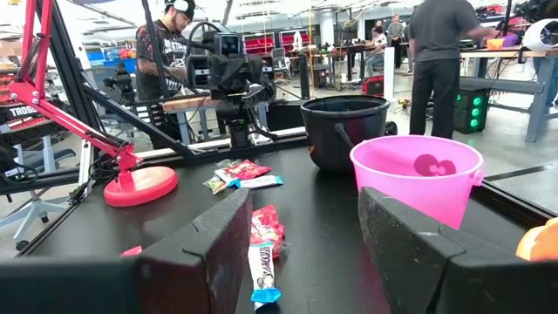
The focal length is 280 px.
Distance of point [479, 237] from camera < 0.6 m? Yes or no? Yes
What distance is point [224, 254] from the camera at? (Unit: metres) 0.073
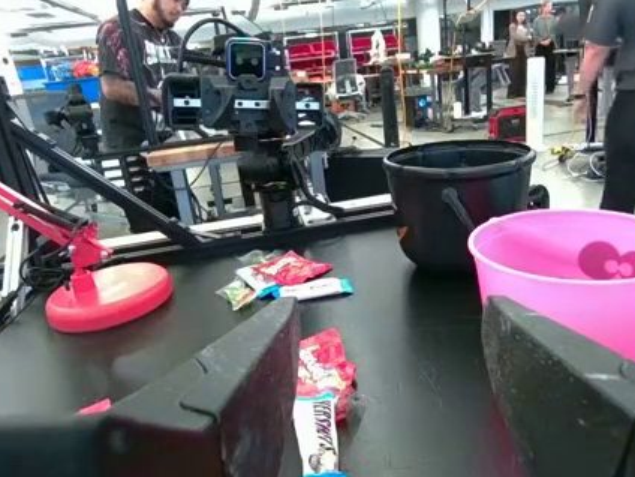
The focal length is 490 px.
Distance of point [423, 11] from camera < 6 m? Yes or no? Yes
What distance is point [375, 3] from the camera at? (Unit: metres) 4.511
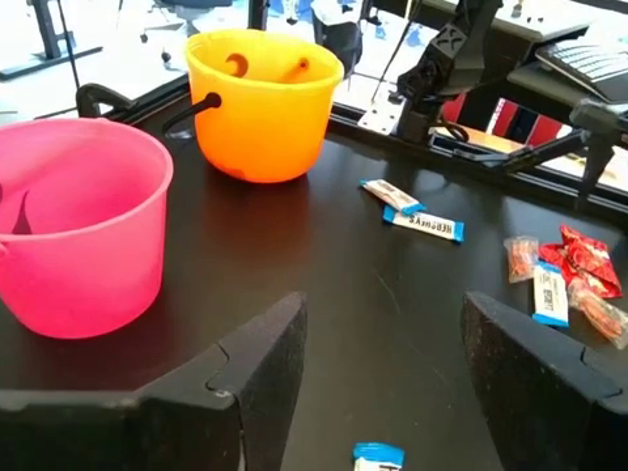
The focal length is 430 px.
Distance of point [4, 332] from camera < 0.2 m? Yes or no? No
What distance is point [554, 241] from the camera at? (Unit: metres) 0.510
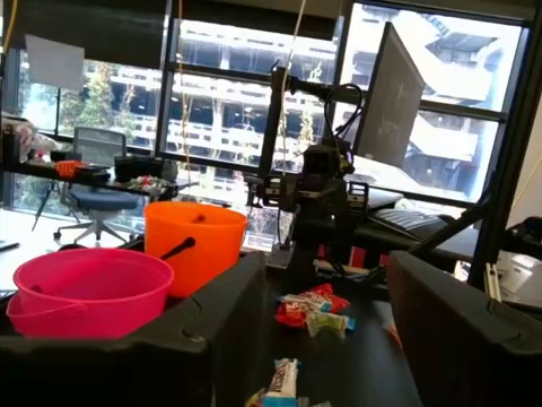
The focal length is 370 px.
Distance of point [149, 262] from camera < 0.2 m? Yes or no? No
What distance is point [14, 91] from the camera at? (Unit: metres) 3.437
